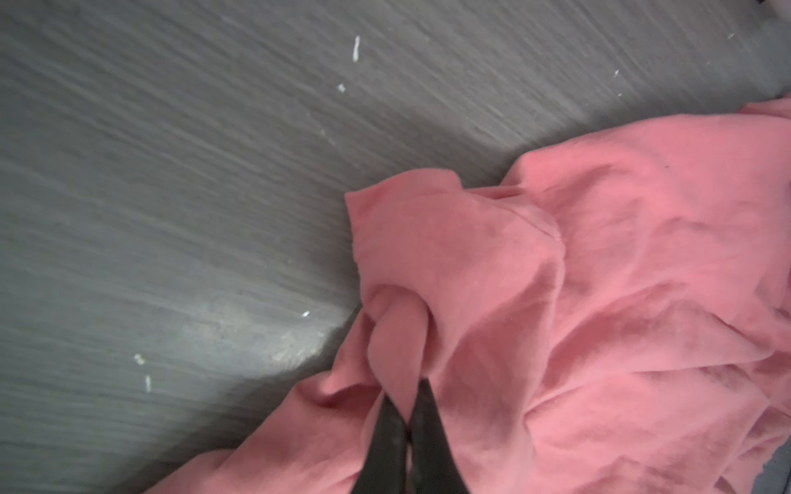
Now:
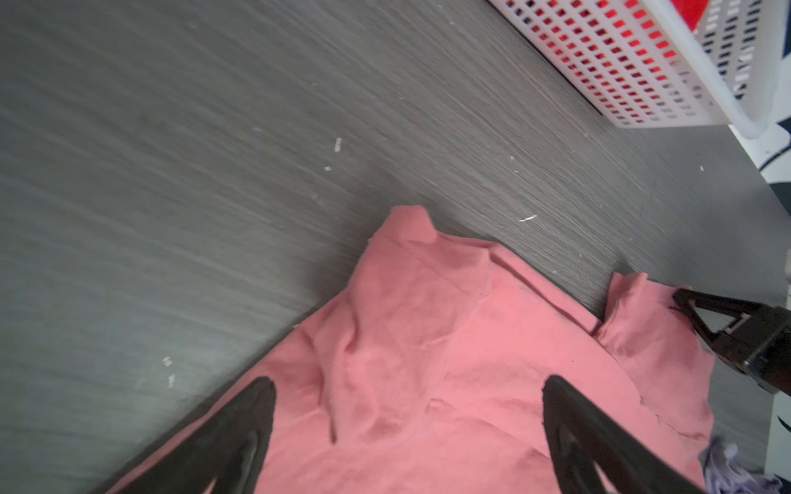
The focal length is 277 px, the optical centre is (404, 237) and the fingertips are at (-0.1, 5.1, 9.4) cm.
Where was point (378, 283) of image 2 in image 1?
[428, 262]
